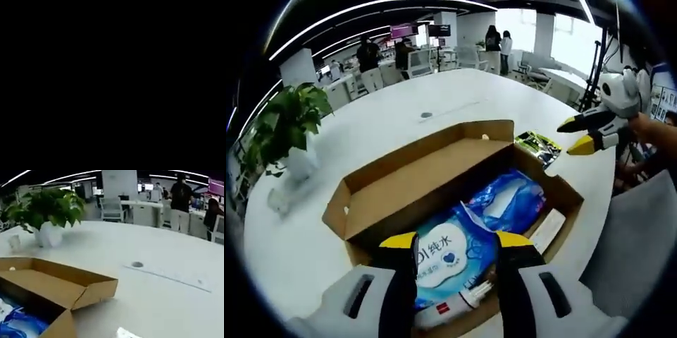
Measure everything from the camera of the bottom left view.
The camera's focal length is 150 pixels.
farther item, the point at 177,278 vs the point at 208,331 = The point at 177,278.
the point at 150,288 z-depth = 374 millimetres.
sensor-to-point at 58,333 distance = 166 millimetres.
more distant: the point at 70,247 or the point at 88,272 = The point at 70,247.
